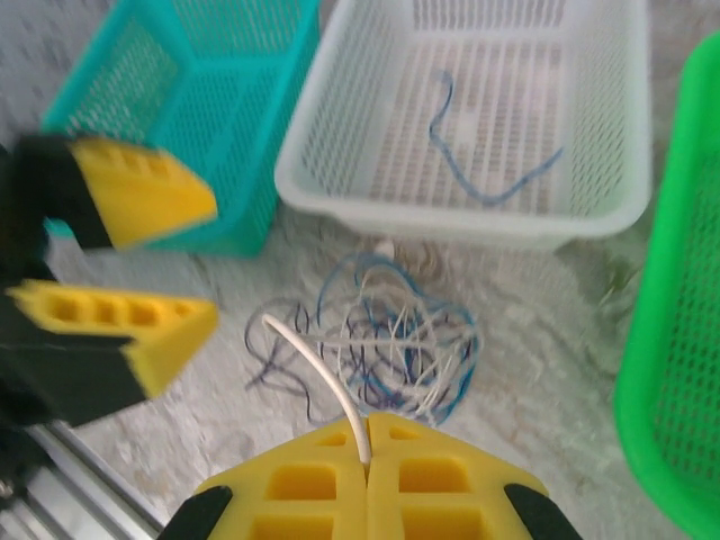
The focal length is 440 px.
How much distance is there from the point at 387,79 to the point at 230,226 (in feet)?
0.901

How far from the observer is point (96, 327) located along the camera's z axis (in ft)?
0.475

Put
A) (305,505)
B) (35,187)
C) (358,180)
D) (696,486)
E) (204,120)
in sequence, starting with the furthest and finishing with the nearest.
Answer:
(204,120), (358,180), (696,486), (35,187), (305,505)

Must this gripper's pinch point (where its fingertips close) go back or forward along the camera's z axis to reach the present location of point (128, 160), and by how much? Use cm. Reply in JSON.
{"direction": "forward", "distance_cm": 11.8}

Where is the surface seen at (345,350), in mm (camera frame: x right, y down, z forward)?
(-14, 69, 381)

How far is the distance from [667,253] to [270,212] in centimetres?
33.3

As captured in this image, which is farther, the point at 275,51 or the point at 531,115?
the point at 275,51

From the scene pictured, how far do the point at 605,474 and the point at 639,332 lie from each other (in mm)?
122

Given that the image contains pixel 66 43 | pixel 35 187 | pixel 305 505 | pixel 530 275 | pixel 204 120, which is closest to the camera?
pixel 305 505

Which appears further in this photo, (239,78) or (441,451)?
(239,78)

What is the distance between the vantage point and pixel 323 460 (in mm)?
71

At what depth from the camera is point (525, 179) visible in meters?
0.410

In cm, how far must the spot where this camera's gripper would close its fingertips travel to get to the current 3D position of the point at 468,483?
3.2

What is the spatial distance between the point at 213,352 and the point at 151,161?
23.4 cm

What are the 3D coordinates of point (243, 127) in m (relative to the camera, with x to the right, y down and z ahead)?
(-0.141, -0.170, 0.522)

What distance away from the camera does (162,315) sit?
16.0 centimetres

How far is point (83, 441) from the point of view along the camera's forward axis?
1.297 feet

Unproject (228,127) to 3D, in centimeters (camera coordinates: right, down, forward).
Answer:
(-16.0, -17.2, 52.7)

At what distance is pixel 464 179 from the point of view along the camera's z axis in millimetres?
424

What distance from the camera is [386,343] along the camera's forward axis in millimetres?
375

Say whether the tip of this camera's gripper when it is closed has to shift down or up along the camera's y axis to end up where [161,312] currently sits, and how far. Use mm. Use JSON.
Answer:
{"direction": "up", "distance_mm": 20}

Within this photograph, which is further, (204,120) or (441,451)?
(204,120)

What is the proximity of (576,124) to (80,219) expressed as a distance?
0.407 meters

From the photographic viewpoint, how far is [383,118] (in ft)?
1.561

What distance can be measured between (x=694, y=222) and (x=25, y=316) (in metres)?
0.447

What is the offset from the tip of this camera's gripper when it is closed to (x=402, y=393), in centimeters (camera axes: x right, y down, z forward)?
(3.2, 6.4, 26.2)

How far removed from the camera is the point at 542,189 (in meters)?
0.402
